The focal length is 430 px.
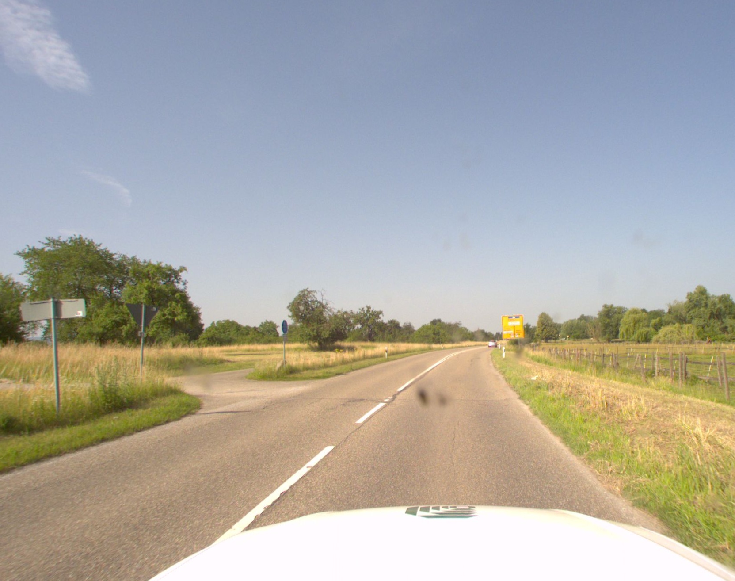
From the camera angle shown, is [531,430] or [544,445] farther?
[531,430]

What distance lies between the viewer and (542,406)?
8650 mm

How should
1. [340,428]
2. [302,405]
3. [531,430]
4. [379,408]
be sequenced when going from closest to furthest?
[531,430], [340,428], [379,408], [302,405]

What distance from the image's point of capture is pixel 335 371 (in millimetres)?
21498

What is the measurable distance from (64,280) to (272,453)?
2433 inches

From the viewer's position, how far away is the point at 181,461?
587 cm

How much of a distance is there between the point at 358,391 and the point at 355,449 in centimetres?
766

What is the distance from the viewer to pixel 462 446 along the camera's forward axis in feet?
19.9

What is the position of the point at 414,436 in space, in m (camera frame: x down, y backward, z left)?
(2.38, -6.86, -0.80)

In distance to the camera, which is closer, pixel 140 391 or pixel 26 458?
pixel 26 458

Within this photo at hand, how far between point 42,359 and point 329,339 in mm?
29266

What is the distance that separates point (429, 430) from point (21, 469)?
5.55 m

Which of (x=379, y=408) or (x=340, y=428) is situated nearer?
(x=340, y=428)

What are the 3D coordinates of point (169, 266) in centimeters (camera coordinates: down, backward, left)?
(-179, -4132, 1683)

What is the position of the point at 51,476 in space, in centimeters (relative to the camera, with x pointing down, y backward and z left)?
(221, -552, 370)

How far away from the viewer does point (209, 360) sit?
27.2 metres

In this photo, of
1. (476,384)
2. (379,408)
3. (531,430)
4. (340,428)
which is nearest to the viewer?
(531,430)

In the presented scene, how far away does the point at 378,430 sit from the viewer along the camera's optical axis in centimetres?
745

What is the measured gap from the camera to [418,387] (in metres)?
14.6

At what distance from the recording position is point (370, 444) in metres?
6.37

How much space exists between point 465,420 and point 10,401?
795cm

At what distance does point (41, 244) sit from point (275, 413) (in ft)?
213

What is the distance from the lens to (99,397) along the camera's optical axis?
970cm
